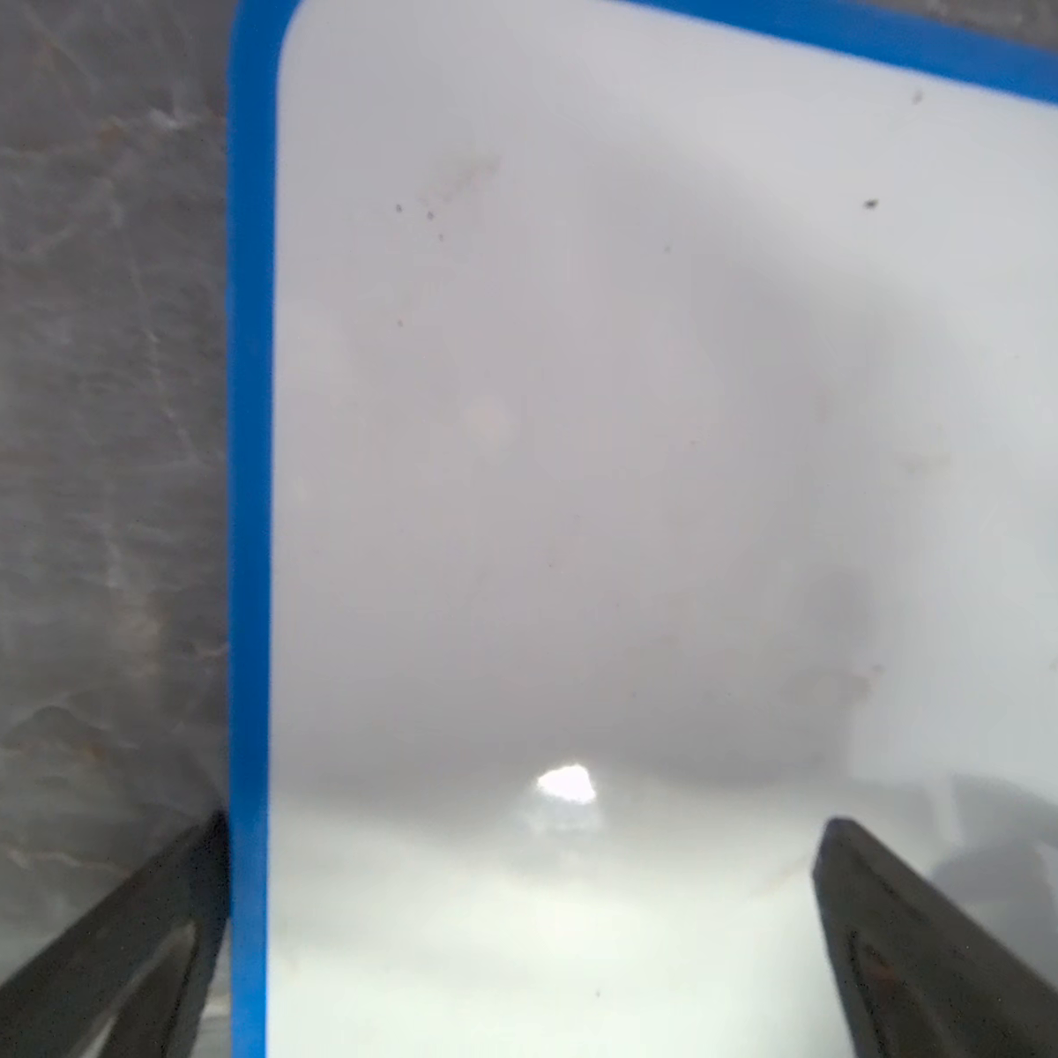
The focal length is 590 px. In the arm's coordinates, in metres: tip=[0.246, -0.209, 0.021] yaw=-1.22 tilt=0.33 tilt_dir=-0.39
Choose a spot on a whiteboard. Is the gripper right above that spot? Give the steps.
Whiteboard: at (790, 387)
Spot straight below the gripper: (498, 827)
Offset right in the image ≈ 0.044 m
Offset up in the image ≈ 0.069 m
Image right, in the arm's axes = (cos(yaw), sin(yaw)) = (cos(-1.22), sin(-1.22)) = (0.344, -0.939)
Image up, in the arm's axes = (-sin(yaw), cos(yaw)) = (0.939, 0.344)
Move = offset right · image right + offset up · image up = 0.044 · (0.344, -0.939) + 0.069 · (0.939, 0.344) = (0.080, -0.018) m
New position = tip + move = (0.246, -0.209) + (0.080, -0.018) = (0.326, -0.227) m
Length of the move = √(0.080² + (-0.018)²) = 0.082 m
Lined up (within 0.02 m)? 0.082 ≥ 0.02, so no
